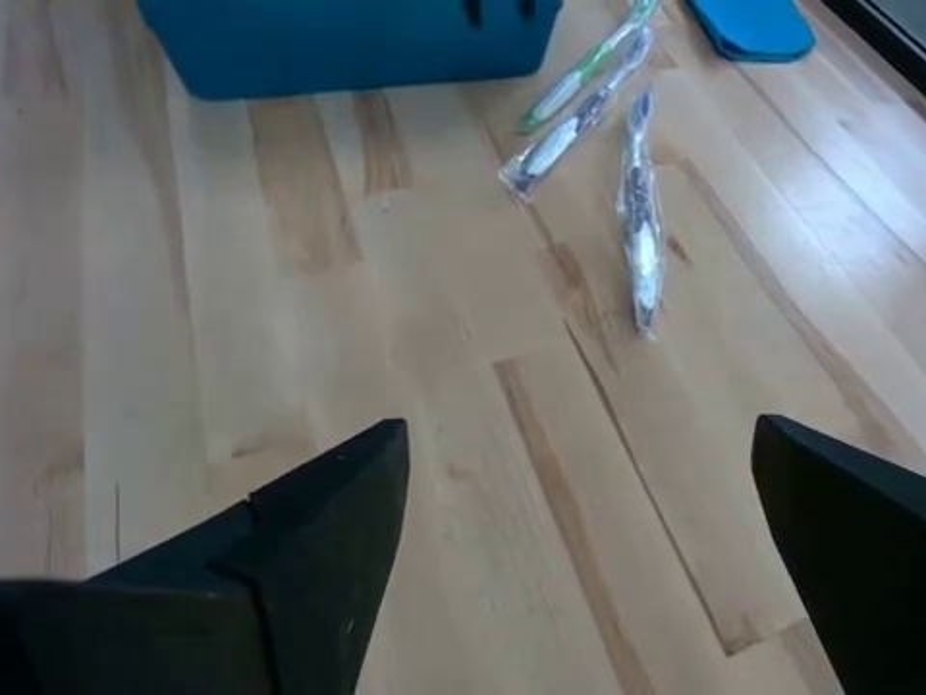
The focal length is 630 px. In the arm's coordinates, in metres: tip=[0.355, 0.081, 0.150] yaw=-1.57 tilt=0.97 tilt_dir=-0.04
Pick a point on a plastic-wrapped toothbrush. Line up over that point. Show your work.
Plastic-wrapped toothbrush: at (529, 165)
Where the gripper would land: (543, 631)
Gap right in the image ≈ -0.008 m
Gap up in the image ≈ 0.260 m
Image right, in the arm's axes = (cos(yaw), sin(yaw)) = (cos(-1.57), sin(-1.57)) = (0.001, -1.000)
Image up, in the arm's axes = (-sin(yaw), cos(yaw)) = (1.000, 0.001)
Move = gap right × image right + gap up × image up = -0.008 × (0.001, -1.000) + 0.260 × (1.000, 0.001) = (0.260, 0.008) m
Target = tip + move = (0.355, 0.081) + (0.260, 0.008) = (0.615, 0.089) m
Length of the move = √(0.260² + 0.008²) = 0.260 m
Already lined up (within 0.02 m)? 0.260 ≥ 0.02, so no
